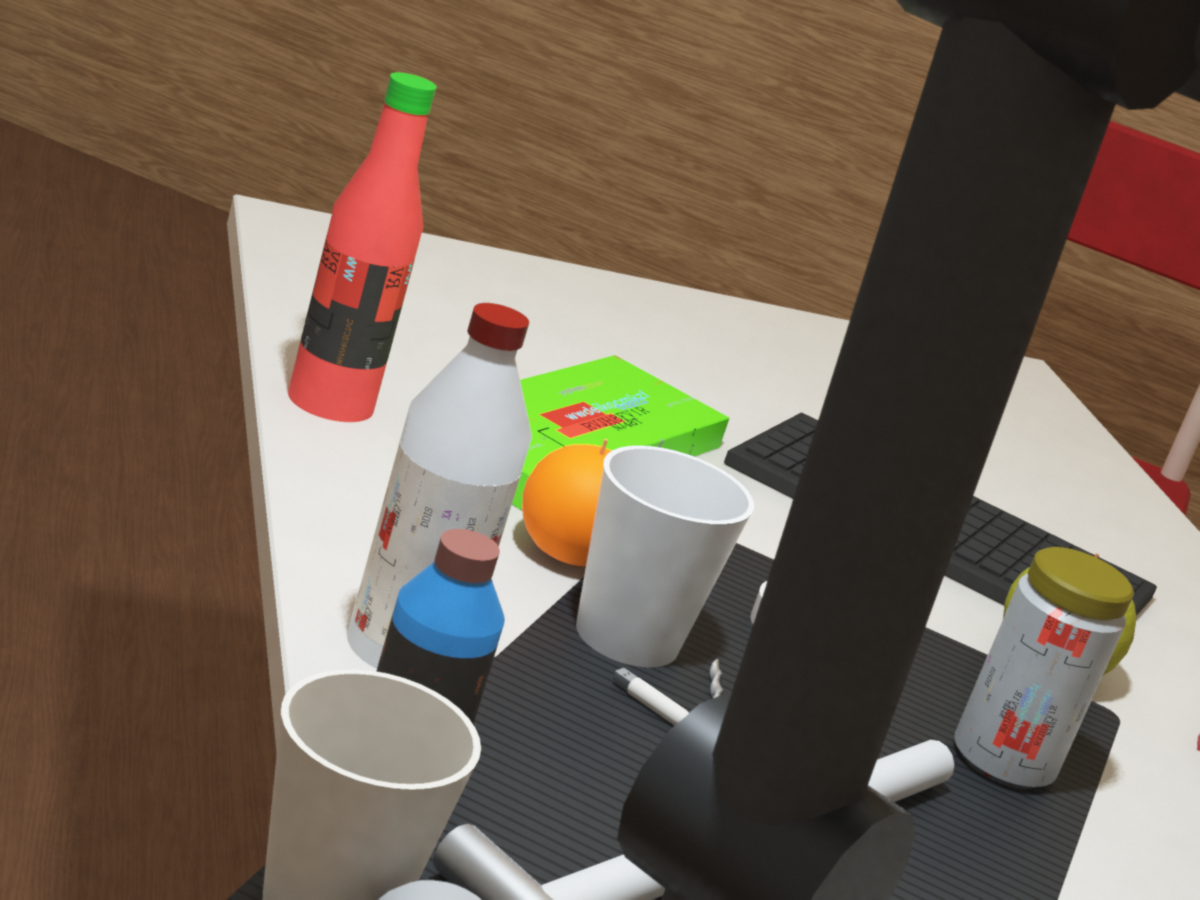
As for the bottle located at column 365, row 266 and the jar, the farther away is the bottle.
The depth of the plug located at column 649, row 696 is 115.2 centimetres.
At full length, the bottle located at column 365, row 266 measures close to 23.6 centimetres.
The real-world length of the jar comes to approximately 14.1 centimetres.
The direct distance between the plug located at column 649, row 696 and the jar located at column 1043, row 668 works out to 22.2 centimetres.
